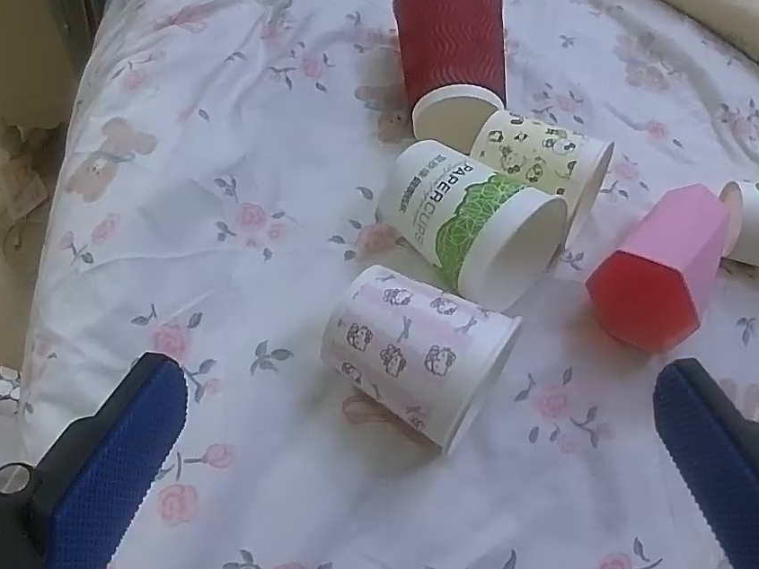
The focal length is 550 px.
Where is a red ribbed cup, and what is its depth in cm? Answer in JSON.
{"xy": [448, 30], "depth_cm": 36.0}
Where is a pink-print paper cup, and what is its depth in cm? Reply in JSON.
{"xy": [415, 354], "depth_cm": 21.7}
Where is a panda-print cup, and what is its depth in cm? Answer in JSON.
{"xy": [541, 157], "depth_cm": 30.1}
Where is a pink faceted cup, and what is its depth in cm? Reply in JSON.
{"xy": [657, 264], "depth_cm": 25.9}
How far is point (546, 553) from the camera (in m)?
0.217
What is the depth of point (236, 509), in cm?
20.6
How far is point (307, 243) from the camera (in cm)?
30.8
